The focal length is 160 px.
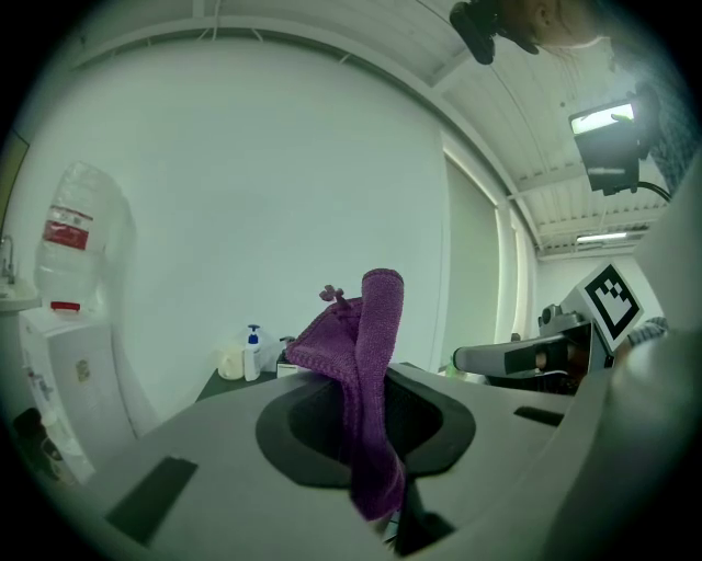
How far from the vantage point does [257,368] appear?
0.462 meters

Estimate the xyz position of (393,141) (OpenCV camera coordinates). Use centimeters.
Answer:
(23.0, -82.7, 79.9)

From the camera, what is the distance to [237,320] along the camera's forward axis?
1.594ft

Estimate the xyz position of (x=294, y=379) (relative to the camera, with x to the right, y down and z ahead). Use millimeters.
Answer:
(-32, 53, 78)

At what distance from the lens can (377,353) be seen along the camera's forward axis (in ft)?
0.285

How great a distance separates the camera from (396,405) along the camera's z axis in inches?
2.97

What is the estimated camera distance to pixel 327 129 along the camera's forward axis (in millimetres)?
623

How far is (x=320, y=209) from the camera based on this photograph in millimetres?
619

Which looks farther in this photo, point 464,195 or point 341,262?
point 464,195

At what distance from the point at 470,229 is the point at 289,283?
1.724m

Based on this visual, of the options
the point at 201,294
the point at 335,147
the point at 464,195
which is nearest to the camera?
the point at 201,294

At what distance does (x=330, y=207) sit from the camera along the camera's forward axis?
2.089 ft

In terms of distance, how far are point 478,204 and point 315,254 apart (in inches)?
80.94

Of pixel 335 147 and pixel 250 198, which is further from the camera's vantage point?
pixel 335 147

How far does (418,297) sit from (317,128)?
38.62 inches

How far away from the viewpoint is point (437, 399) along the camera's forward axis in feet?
0.184

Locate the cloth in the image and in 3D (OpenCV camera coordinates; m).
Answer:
[371,362], at (0.009, 0.045, 0.085)

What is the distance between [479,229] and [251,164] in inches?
82.08
